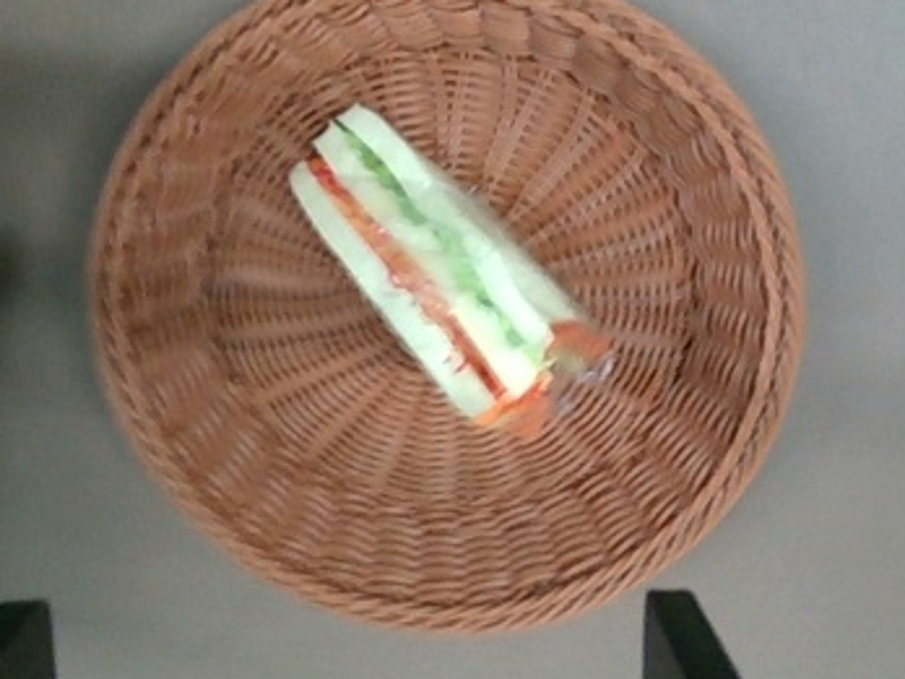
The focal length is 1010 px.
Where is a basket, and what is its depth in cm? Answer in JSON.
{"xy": [193, 414], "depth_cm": 45.3}
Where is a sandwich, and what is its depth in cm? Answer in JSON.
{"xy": [440, 266], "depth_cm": 36.0}
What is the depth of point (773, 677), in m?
0.522
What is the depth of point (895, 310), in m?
0.467
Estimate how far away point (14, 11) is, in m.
0.443
